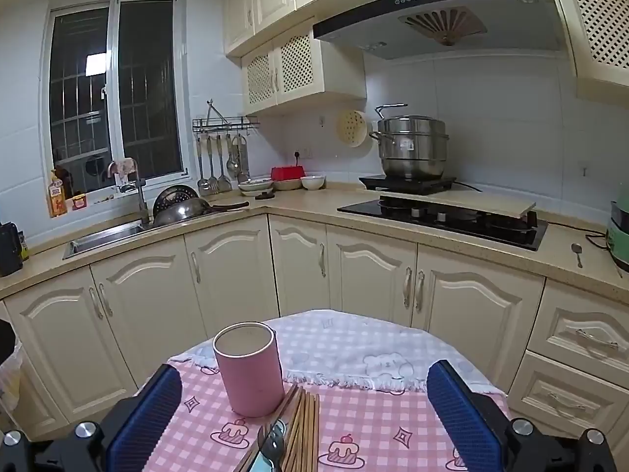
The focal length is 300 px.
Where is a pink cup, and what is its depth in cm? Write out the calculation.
Pixel: (257, 376)
Endpoints: (220, 374), (280, 365)
Span in the image = sqrt((280 - 220)^2 + (374 - 365)^2) = 61 px
True span ≈ 7.9 cm
Depth = focal length * true span / span in the image = 300 * 7.9 / 61 = 38.9 cm
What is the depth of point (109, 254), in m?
1.019
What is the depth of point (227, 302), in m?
1.449
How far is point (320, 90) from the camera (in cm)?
125.3
